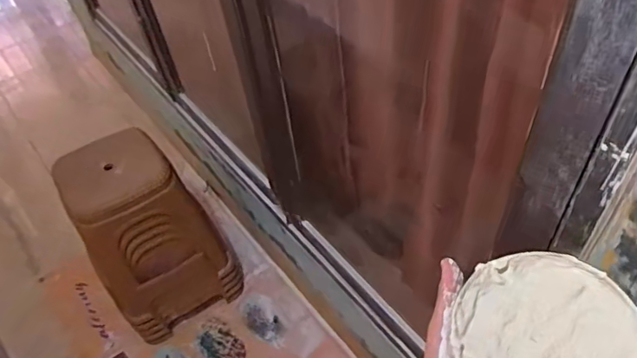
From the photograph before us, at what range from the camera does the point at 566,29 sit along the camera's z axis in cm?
44.5

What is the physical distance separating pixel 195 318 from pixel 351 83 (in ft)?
2.959

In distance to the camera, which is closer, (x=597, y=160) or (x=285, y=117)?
(x=597, y=160)

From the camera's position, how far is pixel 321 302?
154.8cm

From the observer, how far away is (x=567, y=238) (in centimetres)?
55.8

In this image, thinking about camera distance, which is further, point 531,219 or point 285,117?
point 285,117

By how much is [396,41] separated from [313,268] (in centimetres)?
69.7

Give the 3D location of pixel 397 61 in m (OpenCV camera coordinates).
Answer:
(0.190, -0.278, 1.226)

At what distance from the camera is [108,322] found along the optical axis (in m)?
1.694

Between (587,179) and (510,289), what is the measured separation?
0.553 feet

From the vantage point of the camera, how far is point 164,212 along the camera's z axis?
4.637 ft

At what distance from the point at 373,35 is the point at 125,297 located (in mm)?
957

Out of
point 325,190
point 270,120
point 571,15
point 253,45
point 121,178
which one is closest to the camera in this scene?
point 571,15

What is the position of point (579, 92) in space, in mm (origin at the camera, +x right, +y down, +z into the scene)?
(244, -81, 463)

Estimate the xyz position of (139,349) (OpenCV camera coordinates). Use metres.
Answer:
(-0.550, 0.531, 1.613)

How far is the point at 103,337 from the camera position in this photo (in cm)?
165.2

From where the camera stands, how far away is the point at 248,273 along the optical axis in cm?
191.2

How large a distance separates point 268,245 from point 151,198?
1.679 ft

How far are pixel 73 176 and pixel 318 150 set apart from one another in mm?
625

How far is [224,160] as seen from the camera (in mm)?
1797

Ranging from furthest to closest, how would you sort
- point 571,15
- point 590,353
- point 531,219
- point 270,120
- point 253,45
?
1. point 270,120
2. point 253,45
3. point 531,219
4. point 571,15
5. point 590,353

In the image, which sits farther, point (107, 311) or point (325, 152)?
point (107, 311)

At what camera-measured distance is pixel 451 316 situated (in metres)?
0.393
